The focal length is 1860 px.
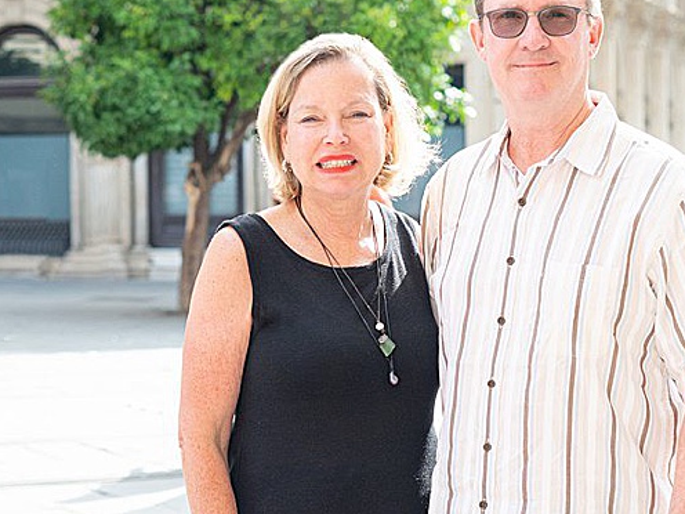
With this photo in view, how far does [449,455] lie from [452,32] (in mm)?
18149

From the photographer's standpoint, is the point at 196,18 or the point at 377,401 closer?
the point at 377,401

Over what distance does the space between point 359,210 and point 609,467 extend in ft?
2.13

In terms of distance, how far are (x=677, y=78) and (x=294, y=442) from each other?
39037 mm

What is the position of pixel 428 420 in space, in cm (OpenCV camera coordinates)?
(15, 29, 332)

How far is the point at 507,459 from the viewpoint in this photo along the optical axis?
10.1 ft

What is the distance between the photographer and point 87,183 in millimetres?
29851

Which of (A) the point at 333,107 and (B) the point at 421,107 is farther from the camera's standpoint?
(B) the point at 421,107

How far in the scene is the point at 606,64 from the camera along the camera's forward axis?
33642 mm

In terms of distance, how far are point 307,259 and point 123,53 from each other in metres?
17.6

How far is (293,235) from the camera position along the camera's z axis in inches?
130

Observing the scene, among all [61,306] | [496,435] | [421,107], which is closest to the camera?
[496,435]

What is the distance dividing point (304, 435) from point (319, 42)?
2.32 feet

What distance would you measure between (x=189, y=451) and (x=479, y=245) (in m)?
0.61

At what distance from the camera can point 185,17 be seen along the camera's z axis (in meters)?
20.5

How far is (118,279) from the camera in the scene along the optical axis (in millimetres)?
29633

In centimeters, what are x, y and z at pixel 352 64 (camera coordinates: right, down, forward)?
(2, -34, 331)

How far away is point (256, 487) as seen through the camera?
3239 millimetres

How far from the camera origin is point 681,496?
119 inches

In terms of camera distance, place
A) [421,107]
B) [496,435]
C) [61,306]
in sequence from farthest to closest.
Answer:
[61,306] → [421,107] → [496,435]

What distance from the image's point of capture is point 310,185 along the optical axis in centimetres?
329

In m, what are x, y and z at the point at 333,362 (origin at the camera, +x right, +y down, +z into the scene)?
(-0.02, 0.18, 3.18)
